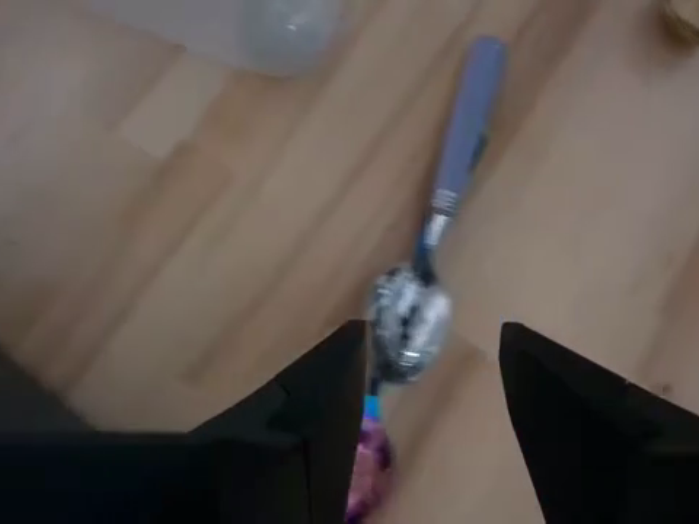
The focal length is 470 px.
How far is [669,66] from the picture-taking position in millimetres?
232

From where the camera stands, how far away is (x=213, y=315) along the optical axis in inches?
7.73

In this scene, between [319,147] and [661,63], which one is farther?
[661,63]

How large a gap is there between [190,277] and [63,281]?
4.6 centimetres

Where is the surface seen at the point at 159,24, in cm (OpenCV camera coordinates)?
(-7.9, -9.9, 20.5)

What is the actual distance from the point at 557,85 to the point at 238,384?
0.20 metres

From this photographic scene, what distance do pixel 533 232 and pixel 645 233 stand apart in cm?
6.2

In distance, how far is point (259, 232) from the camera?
0.20 m

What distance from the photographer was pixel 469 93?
8.27 inches

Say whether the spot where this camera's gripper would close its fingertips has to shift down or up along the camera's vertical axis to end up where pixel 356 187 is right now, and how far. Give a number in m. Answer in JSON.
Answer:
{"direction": "up", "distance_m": 0.053}

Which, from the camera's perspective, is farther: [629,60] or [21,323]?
[629,60]

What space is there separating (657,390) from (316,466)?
8.60 inches

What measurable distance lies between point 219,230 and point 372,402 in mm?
93

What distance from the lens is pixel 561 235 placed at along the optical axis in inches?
8.51

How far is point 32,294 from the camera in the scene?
191 mm

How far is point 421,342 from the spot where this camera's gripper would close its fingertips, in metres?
0.07

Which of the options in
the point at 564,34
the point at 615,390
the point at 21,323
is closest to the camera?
the point at 615,390

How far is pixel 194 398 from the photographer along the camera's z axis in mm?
193

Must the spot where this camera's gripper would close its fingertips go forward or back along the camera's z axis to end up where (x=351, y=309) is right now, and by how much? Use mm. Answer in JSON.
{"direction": "forward", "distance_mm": 95}

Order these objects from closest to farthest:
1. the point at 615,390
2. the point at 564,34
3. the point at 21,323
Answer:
the point at 615,390 → the point at 21,323 → the point at 564,34

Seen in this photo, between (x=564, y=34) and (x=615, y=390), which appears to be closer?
(x=615, y=390)

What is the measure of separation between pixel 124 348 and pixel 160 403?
0.085 ft

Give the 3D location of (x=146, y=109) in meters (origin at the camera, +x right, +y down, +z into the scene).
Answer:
(-0.082, -0.062, 0.201)

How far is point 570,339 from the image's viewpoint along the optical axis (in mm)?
212

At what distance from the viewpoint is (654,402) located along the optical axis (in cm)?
6.4

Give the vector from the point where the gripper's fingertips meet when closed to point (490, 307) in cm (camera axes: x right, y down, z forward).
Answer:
(4.3, 0.1, 10.1)

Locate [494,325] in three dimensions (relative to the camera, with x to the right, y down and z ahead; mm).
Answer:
(66, 29, 208)
